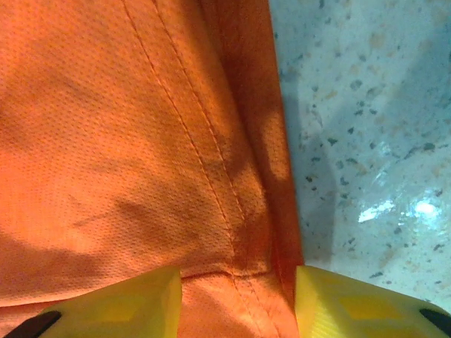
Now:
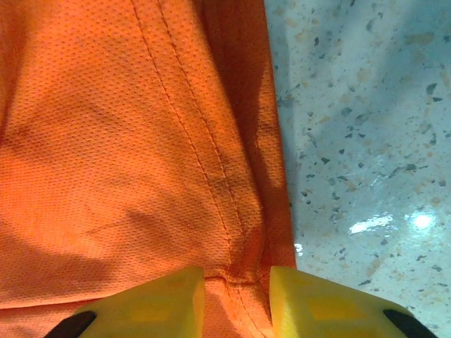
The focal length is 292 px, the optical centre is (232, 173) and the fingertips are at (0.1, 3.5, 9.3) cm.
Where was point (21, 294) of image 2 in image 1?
[9, 292]
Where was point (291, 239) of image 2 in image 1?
[297, 228]
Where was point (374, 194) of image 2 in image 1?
[387, 178]
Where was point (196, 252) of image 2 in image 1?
[193, 244]
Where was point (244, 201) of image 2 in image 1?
[244, 186]
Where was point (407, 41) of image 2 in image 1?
out of view
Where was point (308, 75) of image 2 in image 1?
[312, 44]
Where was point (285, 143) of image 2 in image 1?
[287, 122]
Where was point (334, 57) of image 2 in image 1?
[342, 21]
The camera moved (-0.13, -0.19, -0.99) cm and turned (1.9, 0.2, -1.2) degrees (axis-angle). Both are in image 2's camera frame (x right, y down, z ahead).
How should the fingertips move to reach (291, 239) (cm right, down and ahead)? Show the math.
Match in image 1: (297, 228)
Lens distortion: small
Corrected for the turn = (297, 228) rotated by (-1.9, -0.2, 1.2) degrees = (295, 239)
Parallax in x = 295 - 291 = 4 px, too small to triangulate
Estimated depth ≈ 10.5 cm
Right of the camera = (x - centre x) * depth / focal length = (291 - 232) * 10.5 / 292 = 2.1 cm
Down from the camera = (y - centre y) * depth / focal length = (239 - 173) * 10.5 / 292 = 2.4 cm
Offset = (right, down, depth) - fingertips = (2.1, 2.4, 10.5) - (0.1, 3.5, 9.3) = (2.0, -1.1, 1.2) cm
If I closed now, would that point be between the fingertips? no
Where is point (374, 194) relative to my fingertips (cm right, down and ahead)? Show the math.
Match in image 1: (387, 178)
Lens distortion: small, but the parallax is too slight for a reliable depth
Estimated depth ≈ 9.7 cm
Right of the camera = (x - centre x) * depth / focal length = (374 - 232) * 9.7 / 292 = 4.7 cm
Down from the camera = (y - centre y) * depth / focal length = (194 - 173) * 9.7 / 292 = 0.7 cm
Offset = (right, down, depth) - fingertips = (4.7, 0.7, 9.7) - (0.1, 3.5, 9.3) = (4.6, -2.8, 0.4) cm
If I closed now, would that point be between the fingertips? no
